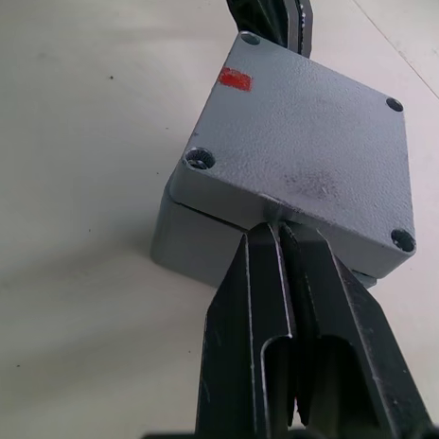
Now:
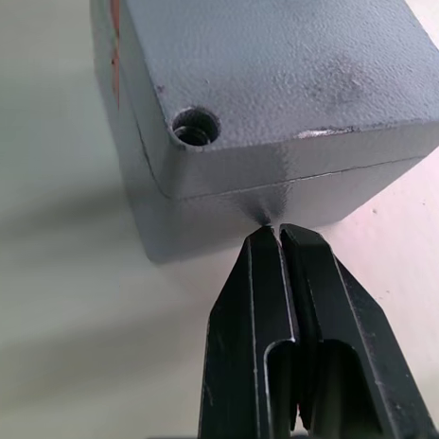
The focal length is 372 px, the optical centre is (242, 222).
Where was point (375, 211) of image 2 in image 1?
hidden
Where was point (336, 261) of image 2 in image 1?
on the gripper
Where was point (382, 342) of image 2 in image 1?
on the gripper
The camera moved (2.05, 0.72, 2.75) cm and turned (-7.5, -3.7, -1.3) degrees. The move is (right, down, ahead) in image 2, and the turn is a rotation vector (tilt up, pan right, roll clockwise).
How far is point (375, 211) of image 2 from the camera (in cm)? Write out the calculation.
Same point in image 1: hidden, so can't triangulate
Estimated depth: about 15.0 cm
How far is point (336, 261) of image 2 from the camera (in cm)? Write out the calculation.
Same point in image 1: it moves with the camera, so can't triangulate
Estimated depth: about 7.8 cm
